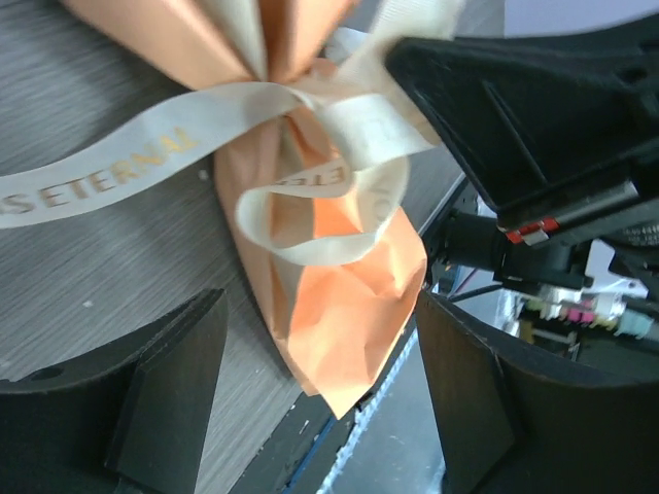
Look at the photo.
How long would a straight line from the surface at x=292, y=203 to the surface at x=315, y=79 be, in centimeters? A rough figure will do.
approx. 5cm
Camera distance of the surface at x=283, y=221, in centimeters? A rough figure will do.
approx. 18cm
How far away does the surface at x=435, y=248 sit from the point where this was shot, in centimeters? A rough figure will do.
approx. 46cm
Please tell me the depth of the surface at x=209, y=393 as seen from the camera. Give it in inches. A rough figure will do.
approx. 5in
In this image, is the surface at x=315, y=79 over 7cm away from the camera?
yes
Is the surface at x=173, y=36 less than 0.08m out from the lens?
no
